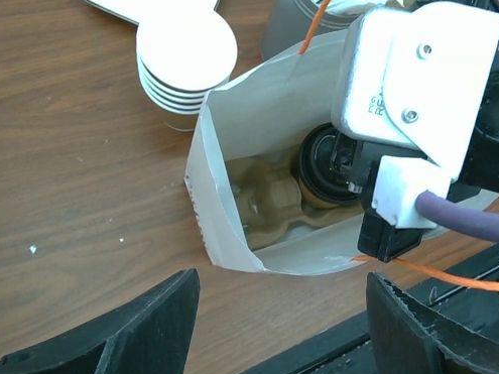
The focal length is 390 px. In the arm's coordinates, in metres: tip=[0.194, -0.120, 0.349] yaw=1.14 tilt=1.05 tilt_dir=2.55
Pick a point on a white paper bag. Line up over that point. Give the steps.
White paper bag: at (263, 112)
Spot straight below the gripper: (212, 283)
Error right in the picture ≈ 0.022 m
Error up in the picture ≈ 0.140 m
Picture right, in the arm's axes = (cos(yaw), sin(yaw)) = (cos(1.14), sin(1.14)) = (0.418, 0.909)
Picture up, in the arm's axes = (-sin(yaw), cos(yaw)) = (-0.909, 0.418)
Move = error right * picture right + error up * picture up = 0.022 * (0.418, 0.909) + 0.140 * (-0.909, 0.418) = (-0.118, 0.079) m
Target = tip + move = (0.194, -0.120) + (-0.118, 0.079) = (0.076, -0.041) m
Distance to move = sqrt((-0.118)^2 + 0.079^2) = 0.142 m
Already lined up (within 0.02 m)? 0.142 >= 0.02, so no
